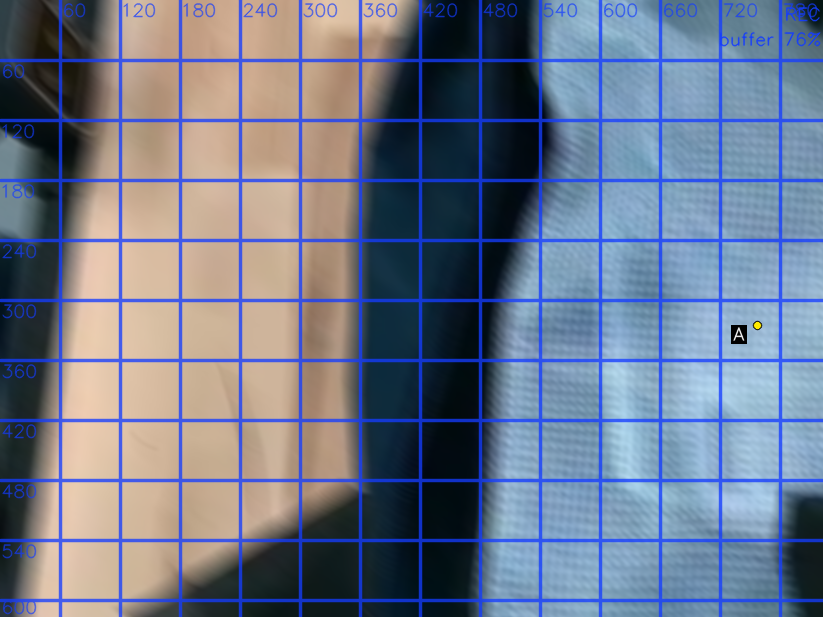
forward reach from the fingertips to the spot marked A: 137 millimetres.
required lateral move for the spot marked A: Right.
